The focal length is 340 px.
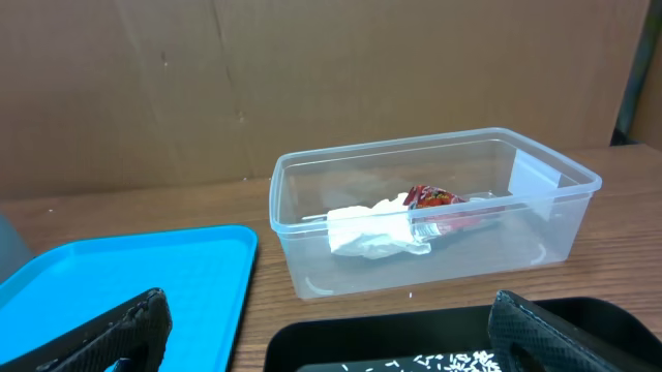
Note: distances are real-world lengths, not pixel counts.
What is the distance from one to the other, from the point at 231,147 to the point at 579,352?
61.1 centimetres

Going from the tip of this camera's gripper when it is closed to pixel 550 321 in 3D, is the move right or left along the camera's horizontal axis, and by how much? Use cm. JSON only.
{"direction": "right", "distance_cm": 4.8}

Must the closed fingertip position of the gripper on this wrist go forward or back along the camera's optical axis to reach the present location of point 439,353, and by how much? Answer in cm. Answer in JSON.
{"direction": "forward", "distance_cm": 17.9}

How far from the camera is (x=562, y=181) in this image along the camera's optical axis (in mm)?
357

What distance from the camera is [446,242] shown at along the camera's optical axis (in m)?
0.322

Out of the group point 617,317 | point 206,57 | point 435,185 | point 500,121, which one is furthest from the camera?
point 500,121

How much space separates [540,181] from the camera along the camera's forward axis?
398 mm

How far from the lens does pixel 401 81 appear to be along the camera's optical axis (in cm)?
56.7

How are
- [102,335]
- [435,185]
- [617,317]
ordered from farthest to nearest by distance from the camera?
[435,185] > [617,317] > [102,335]

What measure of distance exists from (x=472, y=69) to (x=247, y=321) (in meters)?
0.512

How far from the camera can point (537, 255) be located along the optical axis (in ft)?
1.135

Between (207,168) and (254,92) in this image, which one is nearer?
(254,92)

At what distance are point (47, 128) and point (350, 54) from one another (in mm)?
562

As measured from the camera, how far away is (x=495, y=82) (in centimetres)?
56.8

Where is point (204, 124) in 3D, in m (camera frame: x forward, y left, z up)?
(0.600, 0.222, 0.108)

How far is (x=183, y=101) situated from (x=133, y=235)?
0.244 meters

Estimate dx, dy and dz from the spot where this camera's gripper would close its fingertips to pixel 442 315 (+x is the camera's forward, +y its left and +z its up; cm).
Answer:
(16.7, -9.0, -6.8)

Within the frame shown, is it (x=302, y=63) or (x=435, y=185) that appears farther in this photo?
(x=302, y=63)

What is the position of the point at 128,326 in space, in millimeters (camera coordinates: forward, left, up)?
(76, 46, -33)

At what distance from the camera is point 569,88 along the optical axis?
571mm

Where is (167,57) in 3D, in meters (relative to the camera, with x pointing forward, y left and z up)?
(0.547, 0.264, 0.209)

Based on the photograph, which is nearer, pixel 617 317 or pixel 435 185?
pixel 617 317

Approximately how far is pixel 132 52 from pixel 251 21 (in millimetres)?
204

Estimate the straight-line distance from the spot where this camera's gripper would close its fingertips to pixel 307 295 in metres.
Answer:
0.262

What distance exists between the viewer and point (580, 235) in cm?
39.5

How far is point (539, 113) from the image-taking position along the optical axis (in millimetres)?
591

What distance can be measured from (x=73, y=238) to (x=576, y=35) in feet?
2.808
